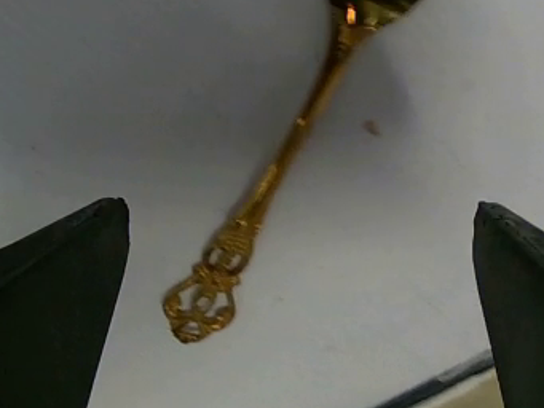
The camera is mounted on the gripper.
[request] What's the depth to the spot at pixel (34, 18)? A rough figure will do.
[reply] 16 centimeters
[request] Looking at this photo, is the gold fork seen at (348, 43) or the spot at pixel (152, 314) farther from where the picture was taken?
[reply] The spot at pixel (152, 314)
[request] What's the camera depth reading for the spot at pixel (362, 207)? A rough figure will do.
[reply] 20 centimeters
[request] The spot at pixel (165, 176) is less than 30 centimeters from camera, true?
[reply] Yes
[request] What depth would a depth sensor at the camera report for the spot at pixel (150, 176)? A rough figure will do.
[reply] 19 centimeters
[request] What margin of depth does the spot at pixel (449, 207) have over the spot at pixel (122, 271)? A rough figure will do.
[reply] 5 centimeters
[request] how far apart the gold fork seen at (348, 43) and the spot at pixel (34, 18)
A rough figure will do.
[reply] 8 centimeters
